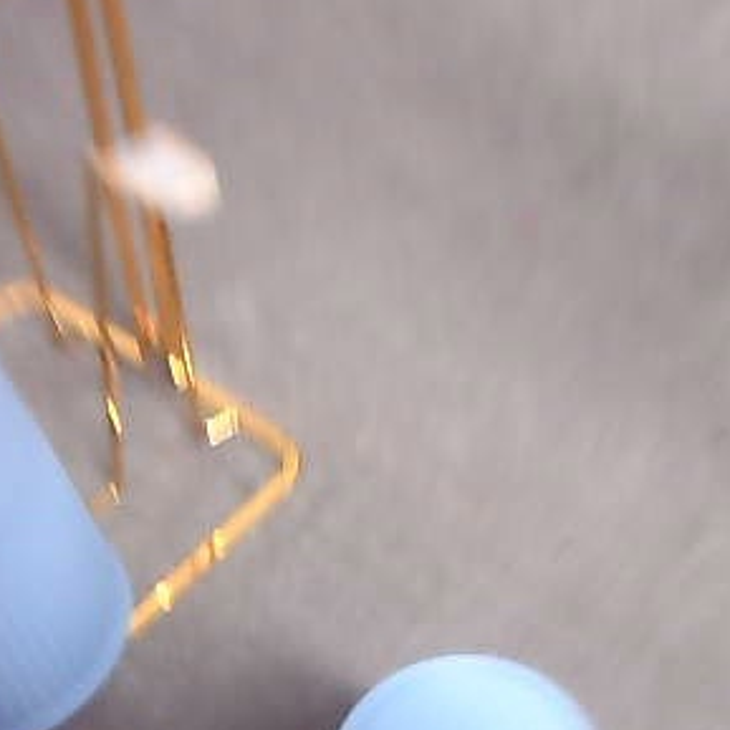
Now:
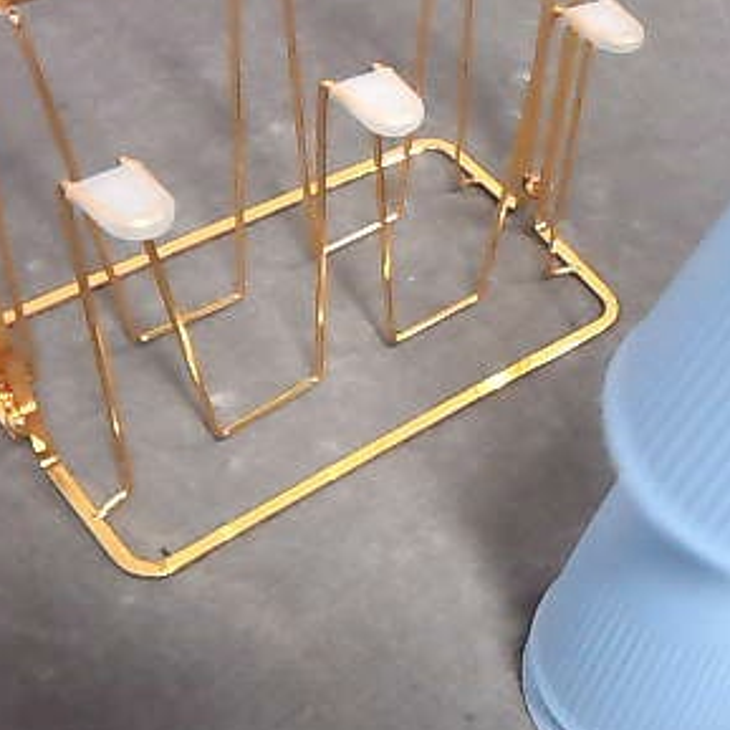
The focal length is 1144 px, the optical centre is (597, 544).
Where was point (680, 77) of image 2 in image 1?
[312, 140]
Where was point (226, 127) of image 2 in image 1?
out of view
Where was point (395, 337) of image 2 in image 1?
hidden
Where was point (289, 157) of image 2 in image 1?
out of view
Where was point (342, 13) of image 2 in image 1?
out of view
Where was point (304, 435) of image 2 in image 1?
out of view
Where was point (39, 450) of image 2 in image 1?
out of view
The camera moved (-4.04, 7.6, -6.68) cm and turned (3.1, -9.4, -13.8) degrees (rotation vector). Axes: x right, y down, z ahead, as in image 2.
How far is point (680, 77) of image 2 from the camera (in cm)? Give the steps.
Same point in image 1: (312, 140)
Lens distortion: small
Corrected for the turn = (312, 140) rotated by (-3.1, 9.4, 13.8) degrees = (599, 183)
Disparity in y = 183 - 77 = 106 px
Pixels from centre = 183 - 544 = -361 px
Depth = (focal length * move down - pixels from centre * move ahead) / disparity = (1144 * 7.6 - (-361) * (-6.68)) / 106 = (8694.4 - 2411.48) / 106 = 6282.92 / 106 = 59.3 cm
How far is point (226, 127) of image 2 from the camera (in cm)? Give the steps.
Same point in image 1: out of view, so can't triangulate
Depth by eye ≈ 51.0 cm
